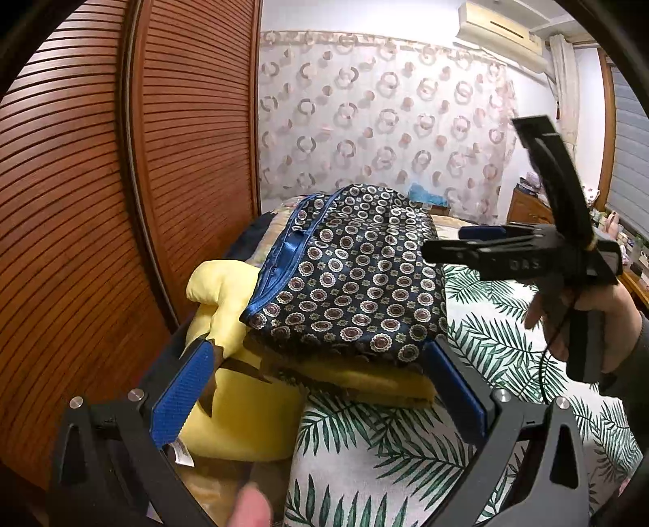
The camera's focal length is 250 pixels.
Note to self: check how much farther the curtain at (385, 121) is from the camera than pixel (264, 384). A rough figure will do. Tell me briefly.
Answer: Looks like 1320 millimetres.
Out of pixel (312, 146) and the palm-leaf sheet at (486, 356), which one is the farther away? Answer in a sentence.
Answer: Pixel (312, 146) is further.
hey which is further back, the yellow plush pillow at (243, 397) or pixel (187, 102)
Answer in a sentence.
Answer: Pixel (187, 102) is farther.
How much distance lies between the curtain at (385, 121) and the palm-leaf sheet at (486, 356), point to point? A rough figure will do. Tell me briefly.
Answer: Roughly 1894 millimetres.
